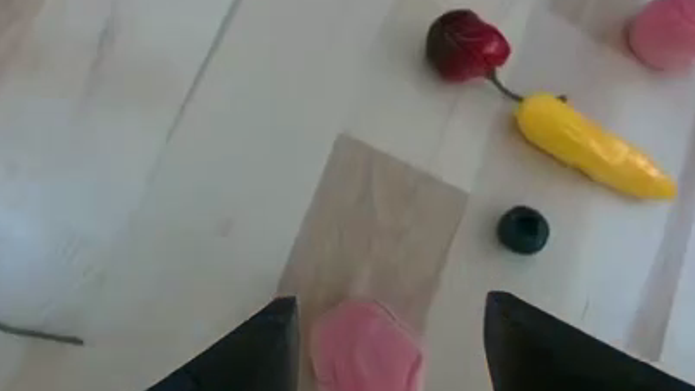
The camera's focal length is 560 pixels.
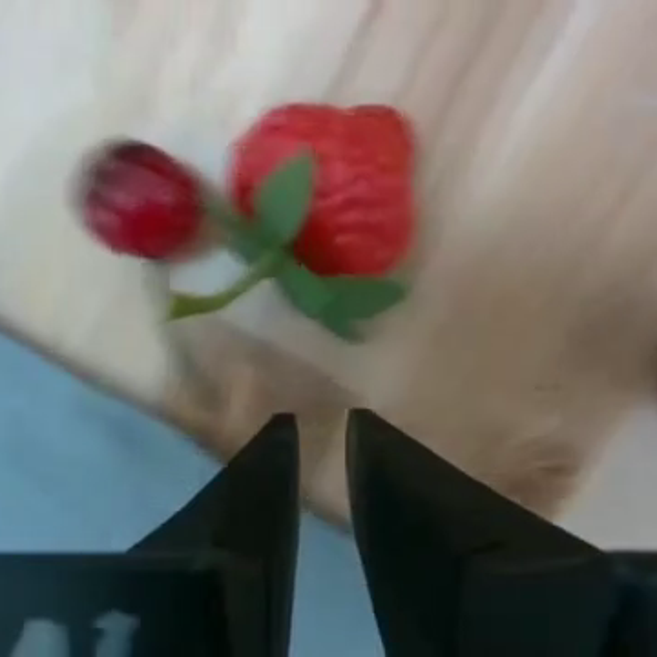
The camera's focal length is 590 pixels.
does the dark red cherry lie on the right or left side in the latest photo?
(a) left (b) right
(a) left

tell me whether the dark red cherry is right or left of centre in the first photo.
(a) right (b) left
(a) right

